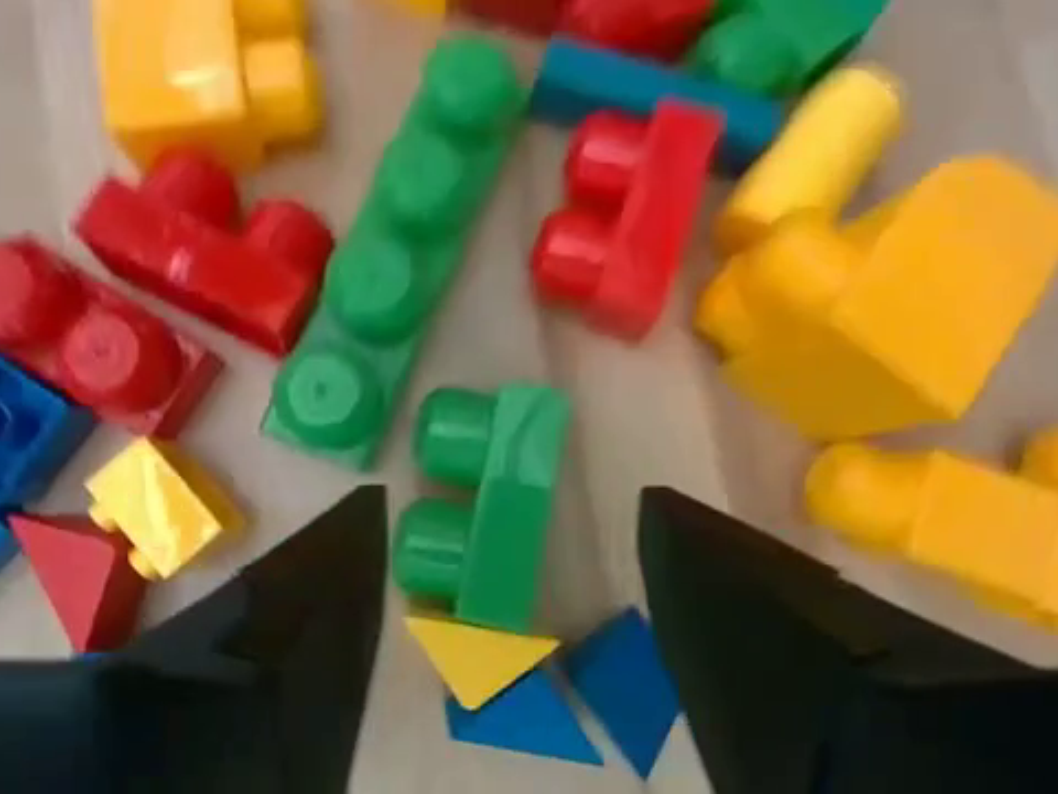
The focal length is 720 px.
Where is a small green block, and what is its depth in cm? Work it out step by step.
Pixel: (393, 265)
Endpoints: (353, 227), (456, 273)
Size in the image = √((456 - 353)² + (273 - 227)²) = 113 px
Actual size ≈ 3.1 cm
Distance from the camera = focal length · actual size / size in the image = 720 · 3.1 / 113 = 19.8 cm
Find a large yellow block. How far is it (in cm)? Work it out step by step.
Pixel: (208, 67)
Endpoints: (102, 84), (318, 84)
Size in the image = 318 - 102 = 216 px
Actual size ≈ 5.9 cm
Distance from the camera = focal length · actual size / size in the image = 720 · 5.9 / 216 = 19.7 cm
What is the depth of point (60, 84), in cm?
22.7
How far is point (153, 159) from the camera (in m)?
0.206
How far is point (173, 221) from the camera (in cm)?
18.9
